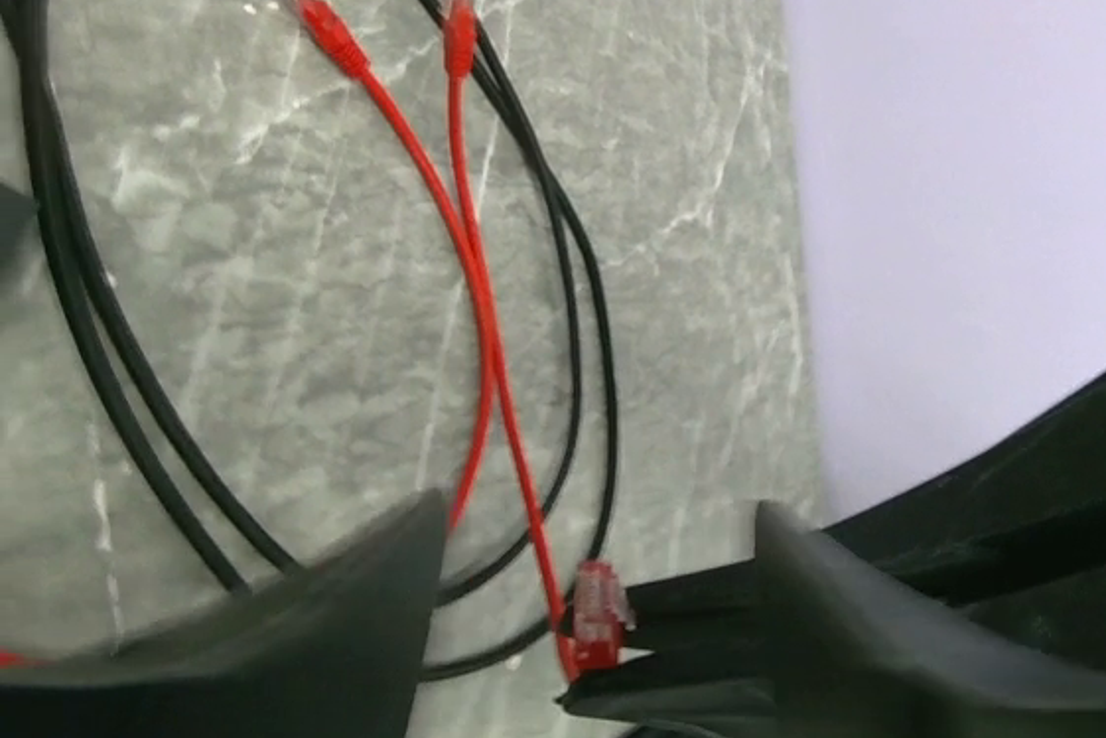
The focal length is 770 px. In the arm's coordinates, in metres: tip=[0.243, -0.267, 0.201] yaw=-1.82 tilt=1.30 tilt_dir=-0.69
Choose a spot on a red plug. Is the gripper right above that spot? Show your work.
Red plug: at (318, 16)
Where the gripper would land: (141, 525)
Gap right in the image ≈ 0.037 m
Gap up in the image ≈ 0.207 m
Image right, in the arm's axes = (cos(yaw), sin(yaw)) = (cos(-1.82), sin(-1.82)) = (-0.247, -0.969)
Image up, in the arm's axes = (-sin(yaw), cos(yaw)) = (0.969, -0.247)
Move = gap right × image right + gap up × image up = 0.037 × (-0.247, -0.969) + 0.207 × (0.969, -0.247) = (0.191, -0.087) m
New position = tip + move = (0.243, -0.267) + (0.191, -0.087) = (0.434, -0.354) m
Length of the move = √(0.191² + (-0.087)²) = 0.210 m
Lined up (within 0.02 m)? 0.210 ≥ 0.02, so no
